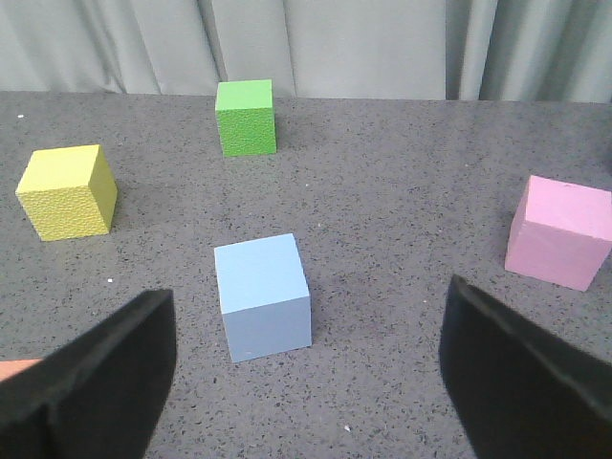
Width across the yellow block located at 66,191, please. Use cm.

~9.1 cm

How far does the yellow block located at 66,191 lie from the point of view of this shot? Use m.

~0.407 m

